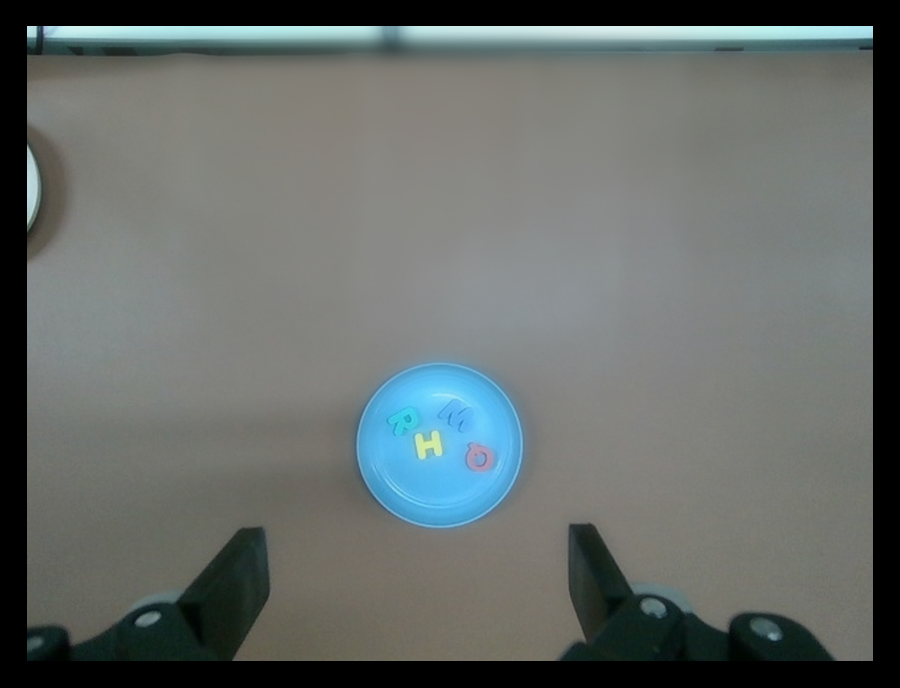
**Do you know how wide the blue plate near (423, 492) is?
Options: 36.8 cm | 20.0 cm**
20.0 cm

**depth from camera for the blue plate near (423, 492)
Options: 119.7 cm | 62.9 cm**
62.9 cm

